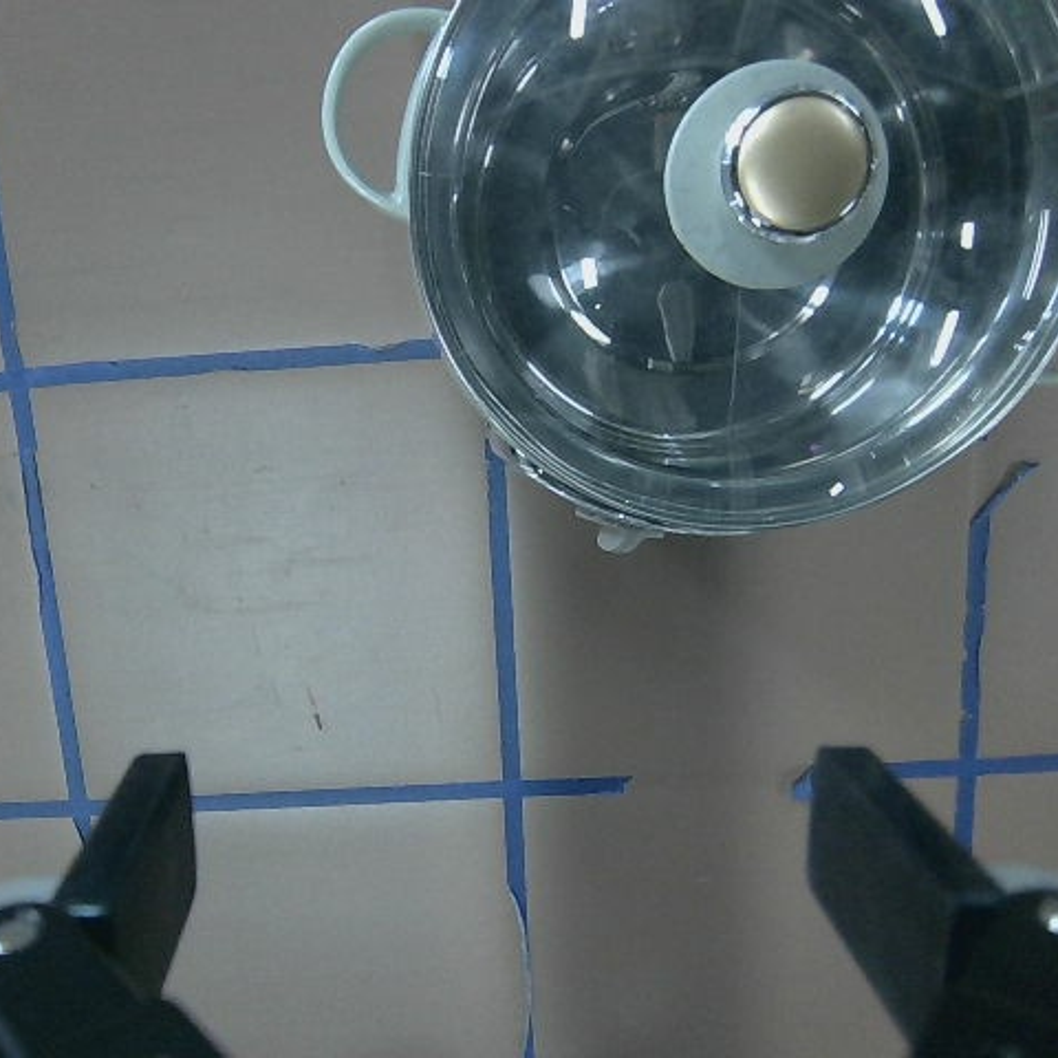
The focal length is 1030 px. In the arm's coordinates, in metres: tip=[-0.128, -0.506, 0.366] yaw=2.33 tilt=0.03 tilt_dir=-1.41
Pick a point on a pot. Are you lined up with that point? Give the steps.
Pot: pixel (585, 474)
Where the gripper would land: (484, 465)
Error right in the image ~ 0.036 m
Error up in the image ~ 0.014 m
Image right, in the arm's axes = (cos(yaw), sin(yaw)) = (cos(2.33), sin(2.33)) = (-0.688, 0.725)
Image up, in the arm's axes = (-sin(yaw), cos(yaw)) = (-0.725, -0.688)
Move = error right * image right + error up * image up = 0.036 * (-0.688, 0.725) + 0.014 * (-0.725, -0.688) = (-0.035, 0.016) m
New position = tip + move = (-0.128, -0.506) + (-0.035, 0.016) = (-0.163, -0.490) m
Length of the move = sqrt((-0.035)**2 + 0.016**2) = 0.038 m
Lined up (within 0.02 m)? 0.038 >= 0.02, so no
